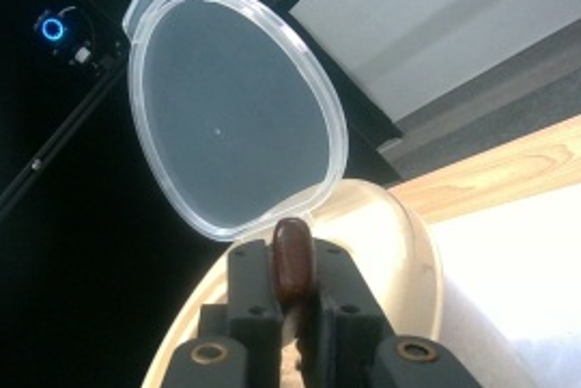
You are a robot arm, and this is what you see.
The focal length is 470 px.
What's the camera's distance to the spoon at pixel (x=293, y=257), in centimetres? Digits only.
9.2

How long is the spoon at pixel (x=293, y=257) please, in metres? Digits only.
0.019

